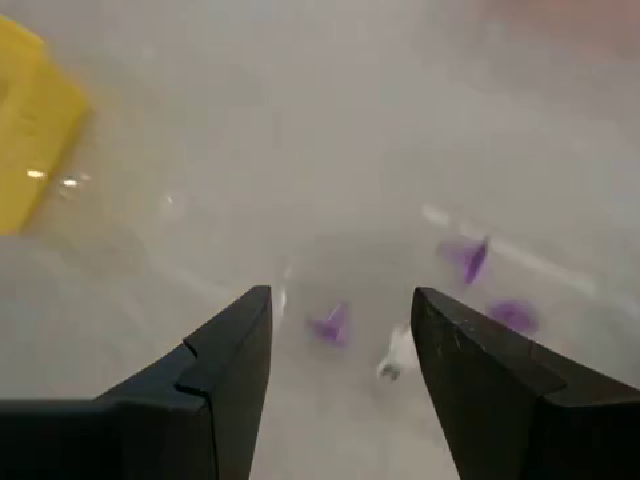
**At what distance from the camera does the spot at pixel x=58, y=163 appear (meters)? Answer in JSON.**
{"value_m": 0.246}

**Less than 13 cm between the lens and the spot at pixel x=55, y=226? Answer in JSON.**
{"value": false}

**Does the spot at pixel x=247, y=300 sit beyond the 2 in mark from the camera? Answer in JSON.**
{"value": true}

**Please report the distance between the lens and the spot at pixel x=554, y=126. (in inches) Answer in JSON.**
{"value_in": 8.4}

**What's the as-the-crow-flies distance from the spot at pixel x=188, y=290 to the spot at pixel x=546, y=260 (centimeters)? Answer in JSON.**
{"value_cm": 18.2}

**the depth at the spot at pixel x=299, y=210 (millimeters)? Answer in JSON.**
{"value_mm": 228}

